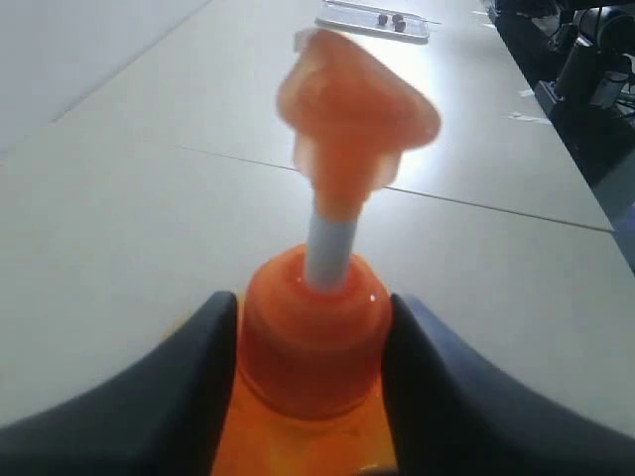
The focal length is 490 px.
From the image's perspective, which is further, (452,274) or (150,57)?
(150,57)

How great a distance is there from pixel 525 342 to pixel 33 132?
58.9 centimetres

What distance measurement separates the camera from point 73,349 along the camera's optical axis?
1.211ft

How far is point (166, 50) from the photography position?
0.85m

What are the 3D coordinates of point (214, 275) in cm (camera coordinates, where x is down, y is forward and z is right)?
(5.4, 44.5, -9.2)

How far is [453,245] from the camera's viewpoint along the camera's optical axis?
1.713ft

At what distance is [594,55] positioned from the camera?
81.9 centimetres

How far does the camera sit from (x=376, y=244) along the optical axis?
1.668 ft

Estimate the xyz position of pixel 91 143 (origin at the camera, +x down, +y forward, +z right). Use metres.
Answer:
(-0.088, 0.594, -0.270)

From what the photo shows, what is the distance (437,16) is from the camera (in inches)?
49.41

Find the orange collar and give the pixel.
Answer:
(317,336)

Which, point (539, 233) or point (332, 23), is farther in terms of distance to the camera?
point (332, 23)

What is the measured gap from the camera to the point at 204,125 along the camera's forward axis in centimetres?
66.1

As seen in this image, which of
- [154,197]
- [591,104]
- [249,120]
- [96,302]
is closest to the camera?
[96,302]

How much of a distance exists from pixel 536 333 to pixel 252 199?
311 millimetres

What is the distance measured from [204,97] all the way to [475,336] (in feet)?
1.67

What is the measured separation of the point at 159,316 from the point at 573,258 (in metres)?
0.43

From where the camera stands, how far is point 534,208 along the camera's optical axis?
59.8cm
